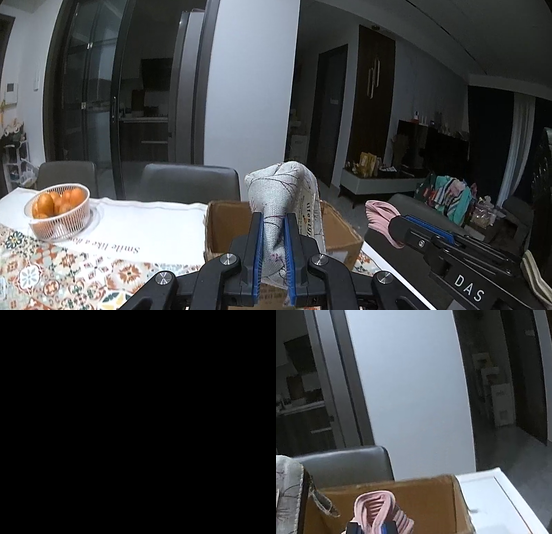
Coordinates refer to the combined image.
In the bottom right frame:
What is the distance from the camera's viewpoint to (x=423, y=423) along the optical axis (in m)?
1.533

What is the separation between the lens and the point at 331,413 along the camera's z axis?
1.766 metres

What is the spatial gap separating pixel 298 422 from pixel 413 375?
259.6cm

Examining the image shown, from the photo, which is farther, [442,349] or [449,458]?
[449,458]

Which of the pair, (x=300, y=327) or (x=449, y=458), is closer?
(x=449, y=458)

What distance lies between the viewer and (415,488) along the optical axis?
38.7cm

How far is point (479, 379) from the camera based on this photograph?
377.0 centimetres

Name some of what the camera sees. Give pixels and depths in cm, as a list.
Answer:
- box (450, 516): 39.8 cm

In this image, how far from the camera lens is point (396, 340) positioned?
4.672 ft

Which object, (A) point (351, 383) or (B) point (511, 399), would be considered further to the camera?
(B) point (511, 399)

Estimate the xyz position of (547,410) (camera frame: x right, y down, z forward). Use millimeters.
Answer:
(1460, -175, 2576)

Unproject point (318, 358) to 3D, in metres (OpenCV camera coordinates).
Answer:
(-0.640, -0.455, 1.691)

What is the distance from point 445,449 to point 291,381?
3.020 metres

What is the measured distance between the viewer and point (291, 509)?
151 mm

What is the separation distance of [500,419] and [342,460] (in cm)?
316.3

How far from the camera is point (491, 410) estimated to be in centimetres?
358.2

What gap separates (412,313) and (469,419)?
695 mm

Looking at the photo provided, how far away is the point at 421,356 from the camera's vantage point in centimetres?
144.9
